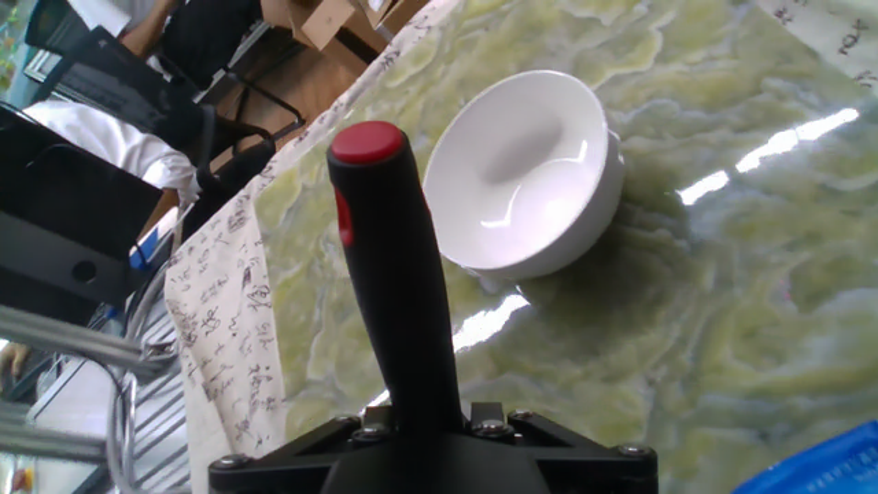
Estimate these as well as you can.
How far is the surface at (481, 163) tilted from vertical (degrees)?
27°

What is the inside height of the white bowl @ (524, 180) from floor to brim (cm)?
7.2 cm

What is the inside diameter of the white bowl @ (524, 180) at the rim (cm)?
17.3 cm

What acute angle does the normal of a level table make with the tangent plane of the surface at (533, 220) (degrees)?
87°

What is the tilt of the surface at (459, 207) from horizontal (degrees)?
64°

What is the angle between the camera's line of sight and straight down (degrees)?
46°

